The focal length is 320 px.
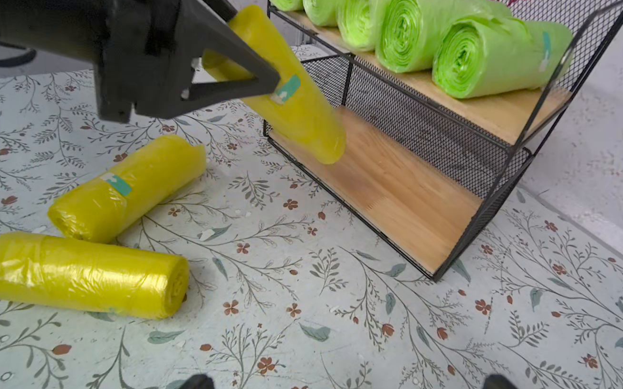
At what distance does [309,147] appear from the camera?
31.5cm

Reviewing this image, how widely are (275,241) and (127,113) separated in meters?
0.184

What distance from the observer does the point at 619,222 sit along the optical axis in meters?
0.410

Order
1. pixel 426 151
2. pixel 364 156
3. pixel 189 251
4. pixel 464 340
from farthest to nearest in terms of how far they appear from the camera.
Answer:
pixel 426 151
pixel 364 156
pixel 189 251
pixel 464 340

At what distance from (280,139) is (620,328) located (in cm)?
45.5

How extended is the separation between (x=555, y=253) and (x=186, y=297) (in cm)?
43.0

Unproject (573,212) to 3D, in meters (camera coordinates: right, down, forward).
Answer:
(0.409, 0.025, 0.452)

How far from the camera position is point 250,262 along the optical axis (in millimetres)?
323

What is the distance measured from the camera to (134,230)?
13.28 inches

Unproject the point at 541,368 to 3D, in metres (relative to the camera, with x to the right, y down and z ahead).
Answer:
(0.215, 0.152, 0.267)

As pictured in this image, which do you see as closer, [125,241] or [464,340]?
[464,340]

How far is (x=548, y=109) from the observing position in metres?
0.261

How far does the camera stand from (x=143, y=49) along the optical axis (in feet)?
0.591

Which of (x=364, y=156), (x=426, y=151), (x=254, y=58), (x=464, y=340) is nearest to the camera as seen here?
(x=254, y=58)

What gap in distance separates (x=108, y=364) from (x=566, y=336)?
41.2 centimetres

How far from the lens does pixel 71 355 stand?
25.1 cm

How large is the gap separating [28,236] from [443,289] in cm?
36.5

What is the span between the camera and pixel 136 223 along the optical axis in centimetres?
34.4

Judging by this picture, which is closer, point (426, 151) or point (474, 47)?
point (474, 47)

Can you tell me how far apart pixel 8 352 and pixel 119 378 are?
0.266 ft

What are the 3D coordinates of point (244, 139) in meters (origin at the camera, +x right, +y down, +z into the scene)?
(-0.092, -0.071, 0.469)

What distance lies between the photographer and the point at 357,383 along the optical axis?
249 mm

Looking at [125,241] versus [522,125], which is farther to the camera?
[125,241]
